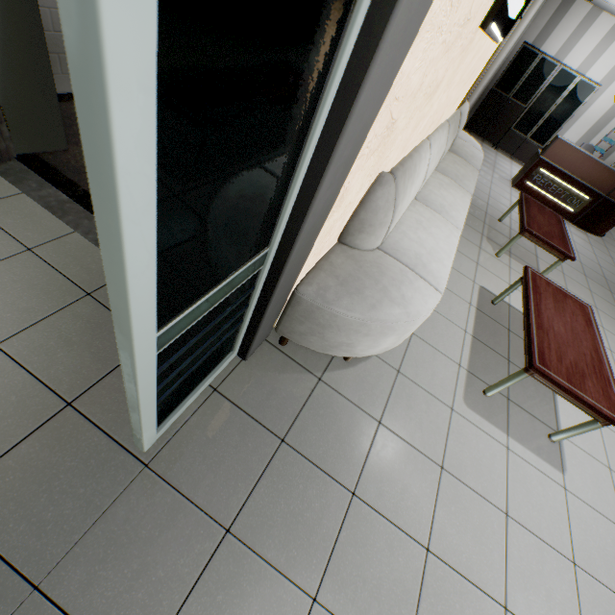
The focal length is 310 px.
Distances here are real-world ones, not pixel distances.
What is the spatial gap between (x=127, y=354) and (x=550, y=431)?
10.8 feet

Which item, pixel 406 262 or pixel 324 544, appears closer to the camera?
pixel 324 544

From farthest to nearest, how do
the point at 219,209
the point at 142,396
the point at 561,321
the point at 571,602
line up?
the point at 561,321 > the point at 571,602 > the point at 142,396 > the point at 219,209

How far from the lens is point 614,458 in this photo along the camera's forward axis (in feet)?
8.96

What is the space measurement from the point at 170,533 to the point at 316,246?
1.61 metres

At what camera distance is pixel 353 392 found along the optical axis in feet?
7.14

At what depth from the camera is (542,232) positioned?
424 cm

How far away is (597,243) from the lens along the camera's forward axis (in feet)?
22.8

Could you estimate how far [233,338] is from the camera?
182cm

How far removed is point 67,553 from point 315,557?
1.07 metres

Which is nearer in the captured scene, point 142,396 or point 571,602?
point 142,396

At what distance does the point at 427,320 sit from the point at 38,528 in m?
2.95

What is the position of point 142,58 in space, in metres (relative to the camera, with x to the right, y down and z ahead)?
(-0.20, -0.30, 0.38)

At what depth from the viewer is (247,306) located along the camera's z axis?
1.59 meters

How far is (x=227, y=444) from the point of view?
5.51 feet

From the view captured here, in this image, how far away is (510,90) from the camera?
8.43m

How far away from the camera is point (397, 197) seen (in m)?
2.07

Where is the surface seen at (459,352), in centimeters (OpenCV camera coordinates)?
(142, 42, 287)

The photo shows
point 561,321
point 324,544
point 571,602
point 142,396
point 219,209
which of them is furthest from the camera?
point 561,321

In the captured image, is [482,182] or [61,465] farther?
[482,182]

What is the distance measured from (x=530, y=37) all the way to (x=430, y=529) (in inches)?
461

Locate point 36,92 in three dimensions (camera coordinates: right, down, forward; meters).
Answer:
(-1.97, -1.56, 2.24)

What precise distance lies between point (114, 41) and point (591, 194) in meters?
9.28
